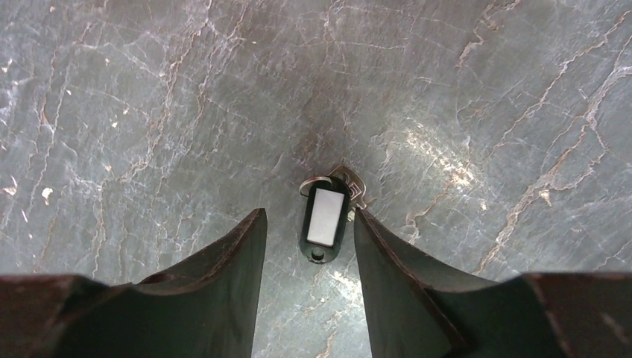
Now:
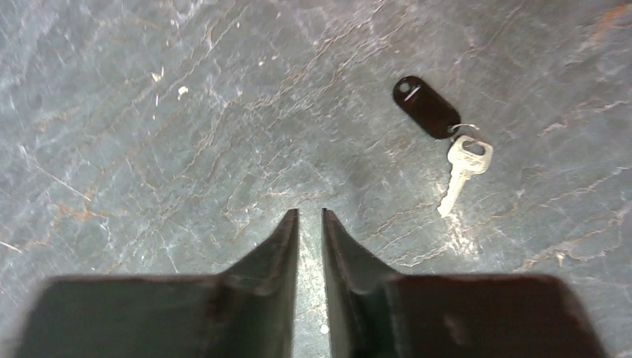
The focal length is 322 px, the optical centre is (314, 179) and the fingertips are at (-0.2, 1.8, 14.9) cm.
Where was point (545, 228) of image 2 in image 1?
[513, 169]
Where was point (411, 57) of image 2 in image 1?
[272, 41]
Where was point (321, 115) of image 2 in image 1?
[207, 153]
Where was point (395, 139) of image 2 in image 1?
[299, 143]
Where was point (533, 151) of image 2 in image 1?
[459, 86]
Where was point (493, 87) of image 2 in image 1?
[381, 34]
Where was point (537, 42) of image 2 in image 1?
out of view
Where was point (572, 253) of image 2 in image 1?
[557, 185]
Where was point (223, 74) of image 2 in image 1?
[81, 154]
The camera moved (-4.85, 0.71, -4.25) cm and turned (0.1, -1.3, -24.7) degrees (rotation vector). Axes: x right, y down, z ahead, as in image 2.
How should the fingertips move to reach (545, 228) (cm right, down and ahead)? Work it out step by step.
Same point in image 1: (513, 169)
Lens distortion: small
With the camera's turn undone = (513, 169) rotated by (-0.1, 1.3, 24.7) degrees = (509, 256)
Parallax in x = 509 - 545 = -36 px
Pixels from centre = 509 - 314 = 195 px
Depth = (focal length * move right - pixels from centre * move ahead) / parallax = (322 * (-4.85) - 195 * (-4.25)) / (-36) = (-1561.7 - (-828.75)) / (-36) = -732.95 / (-36) = 20.4 cm
Right of the camera = (x - centre x) * depth / focal length = (545 - 314) * 20.4 / 322 = 14.6 cm
Down from the camera = (y - centre y) * depth / focal length = (228 - 179) * 20.4 / 322 = 3.1 cm
From the fingertips = (right, down, depth) - fingertips = (14.6, 3.1, 20.4) - (-0.2, 1.8, 14.9) = (14.8, 1.3, 5.5) cm
Between the fingers? no
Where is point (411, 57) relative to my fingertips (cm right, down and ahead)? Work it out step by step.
Same point in image 1: (272, 41)
Lens distortion: small
With the camera's turn undone = (272, 41) rotated by (-0.1, 1.3, 24.7) degrees = (340, 38)
Parallax in x = 340 - 411 = -71 px
Pixels from centre = 340 - 314 = 26 px
Depth = (focal length * move right - pixels from centre * move ahead) / parallax = (322 * (-4.85) - 26 * (-4.25)) / (-71) = (-1561.7 - (-110.5)) / (-71) = -1451.2 / (-71) = 20.4 cm
Right of the camera = (x - centre x) * depth / focal length = (411 - 314) * 20.4 / 322 = 6.1 cm
Down from the camera = (y - centre y) * depth / focal length = (57 - 179) * 20.4 / 322 = -7.7 cm
From the fingertips = (right, down, depth) - fingertips = (6.1, -7.7, 20.4) - (-0.2, 1.8, 14.9) = (6.3, -9.5, 5.5) cm
Between the fingers? no
